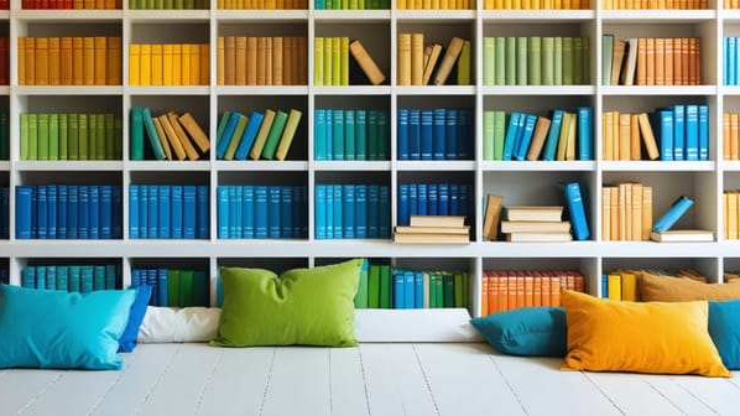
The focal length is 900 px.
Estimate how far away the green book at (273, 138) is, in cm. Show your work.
Edge pixels: (283, 111), (266, 159)
Physical size ≈ 27.7 cm
Size in the image = √((283 - 266)² + (159 - 111)²) = 51 px
Depth = focal length × physical size / size in the image = 900 × 27.7 / 51 = 488.8 cm
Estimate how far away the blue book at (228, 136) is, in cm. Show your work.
Edge pixels: (236, 111), (217, 158)
Physical size ≈ 27.6 cm
Size in the image = √((236 - 217)² + (158 - 111)²) = 51 px
Depth = focal length × physical size / size in the image = 900 × 27.6 / 51 = 487.1 cm
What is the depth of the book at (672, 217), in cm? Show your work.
Edge pixels: (655, 232), (690, 197)
Physical size ≈ 27.1 cm
Size in the image = √((690 - 655)² + (232 - 197)²) = 49 px
Depth = focal length × physical size / size in the image = 900 × 27.1 / 49 = 497.8 cm
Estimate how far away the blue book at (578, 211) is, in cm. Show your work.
Edge pixels: (571, 182), (582, 241)
Physical size ≈ 32.7 cm
Size in the image = √((582 - 571)² + (241 - 182)²) = 60 px
Depth = focal length × physical size / size in the image = 900 × 32.7 / 60 = 490.5 cm
